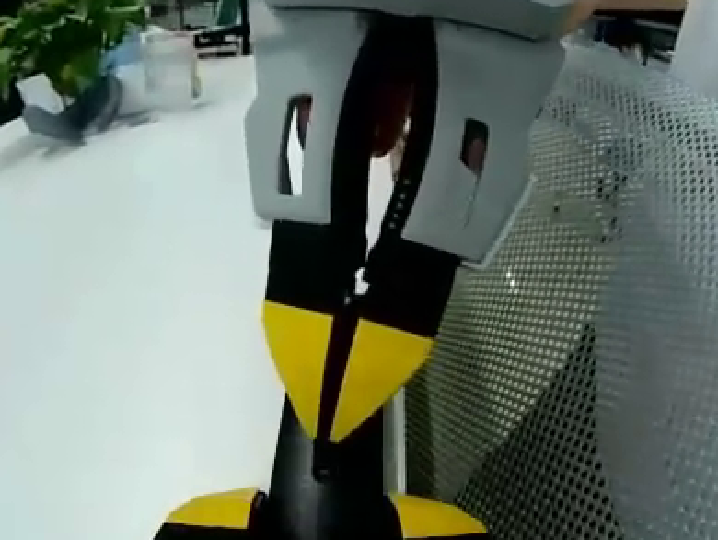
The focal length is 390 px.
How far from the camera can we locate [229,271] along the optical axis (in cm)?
22.2

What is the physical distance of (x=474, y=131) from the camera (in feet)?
0.29

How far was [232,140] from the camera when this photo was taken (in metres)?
0.42

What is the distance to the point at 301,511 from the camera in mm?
97

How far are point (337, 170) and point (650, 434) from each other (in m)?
0.15

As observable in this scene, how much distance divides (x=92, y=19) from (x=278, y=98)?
0.60 m

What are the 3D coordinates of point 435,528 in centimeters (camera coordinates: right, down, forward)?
(1.9, 6.0, 7.6)

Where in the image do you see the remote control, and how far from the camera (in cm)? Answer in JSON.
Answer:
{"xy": [319, 535], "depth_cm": 9.1}

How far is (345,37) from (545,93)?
0.165ft

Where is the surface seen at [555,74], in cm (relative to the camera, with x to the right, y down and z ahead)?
(4.8, -4.8, 7.8)

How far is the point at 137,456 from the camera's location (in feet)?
0.41

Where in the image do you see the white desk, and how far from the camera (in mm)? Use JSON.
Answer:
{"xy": [35, 323], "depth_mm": 172}

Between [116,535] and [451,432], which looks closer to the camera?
[116,535]

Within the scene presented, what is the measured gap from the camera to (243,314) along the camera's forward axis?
7.66 inches

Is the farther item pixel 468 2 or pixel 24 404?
pixel 24 404

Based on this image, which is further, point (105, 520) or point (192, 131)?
point (192, 131)

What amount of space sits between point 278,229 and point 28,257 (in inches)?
10.56

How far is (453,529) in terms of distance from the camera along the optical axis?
75 mm

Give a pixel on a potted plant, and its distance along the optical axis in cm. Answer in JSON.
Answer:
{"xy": [61, 28], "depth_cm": 37.3}

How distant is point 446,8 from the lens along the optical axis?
0.241 ft
